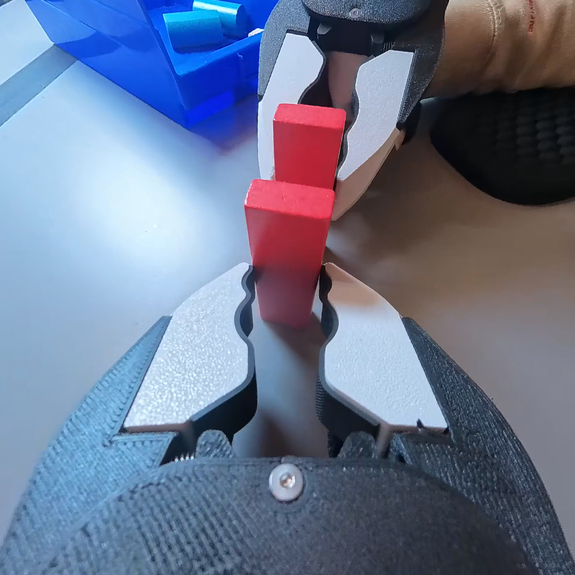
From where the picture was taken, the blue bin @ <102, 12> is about 21.9 centimeters away.
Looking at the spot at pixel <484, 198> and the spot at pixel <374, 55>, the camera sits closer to the spot at pixel <374, 55>.
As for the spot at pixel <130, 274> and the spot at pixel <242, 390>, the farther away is the spot at pixel <130, 274>.
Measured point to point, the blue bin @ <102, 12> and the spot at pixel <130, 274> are 20.9 centimeters apart.
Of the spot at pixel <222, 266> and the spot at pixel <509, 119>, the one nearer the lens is the spot at pixel <222, 266>.
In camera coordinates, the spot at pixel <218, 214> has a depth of 21.4 centimeters.
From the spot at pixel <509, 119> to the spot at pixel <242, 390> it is 32.1 centimeters.
